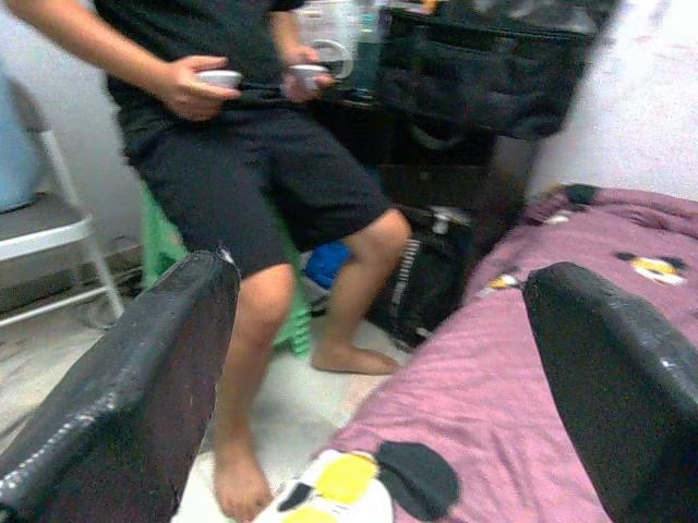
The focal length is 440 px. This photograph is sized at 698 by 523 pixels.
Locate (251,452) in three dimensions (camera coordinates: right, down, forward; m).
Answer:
(-0.199, 0.400, 0.913)

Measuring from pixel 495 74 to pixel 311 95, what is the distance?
0.392m

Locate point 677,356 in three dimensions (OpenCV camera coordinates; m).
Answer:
(0.046, 0.014, 0.063)

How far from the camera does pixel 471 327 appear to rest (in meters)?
0.741

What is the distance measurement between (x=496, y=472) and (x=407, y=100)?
847 millimetres

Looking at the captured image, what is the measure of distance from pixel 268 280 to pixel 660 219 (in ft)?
3.270

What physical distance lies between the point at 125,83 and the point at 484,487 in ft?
2.712

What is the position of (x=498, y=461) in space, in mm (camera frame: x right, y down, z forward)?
(171, 232, 507)

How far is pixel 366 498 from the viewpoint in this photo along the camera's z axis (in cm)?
45.7

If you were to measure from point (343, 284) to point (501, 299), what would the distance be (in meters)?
0.363

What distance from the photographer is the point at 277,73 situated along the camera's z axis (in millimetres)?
896

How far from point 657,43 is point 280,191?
99.5cm

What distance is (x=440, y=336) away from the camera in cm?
73.5

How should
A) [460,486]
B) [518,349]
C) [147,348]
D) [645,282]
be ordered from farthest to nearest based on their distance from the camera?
[645,282] > [518,349] > [460,486] > [147,348]

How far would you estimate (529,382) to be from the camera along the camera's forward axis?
24.66 inches

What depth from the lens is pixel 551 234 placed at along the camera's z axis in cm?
108.5

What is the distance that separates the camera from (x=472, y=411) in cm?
57.0

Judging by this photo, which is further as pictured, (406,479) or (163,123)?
(163,123)

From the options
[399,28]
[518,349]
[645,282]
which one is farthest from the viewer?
[399,28]

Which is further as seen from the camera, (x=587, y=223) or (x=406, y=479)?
(x=587, y=223)

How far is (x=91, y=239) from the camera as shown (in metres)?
1.131

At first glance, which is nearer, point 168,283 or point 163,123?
point 168,283

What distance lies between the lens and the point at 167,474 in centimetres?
6.8
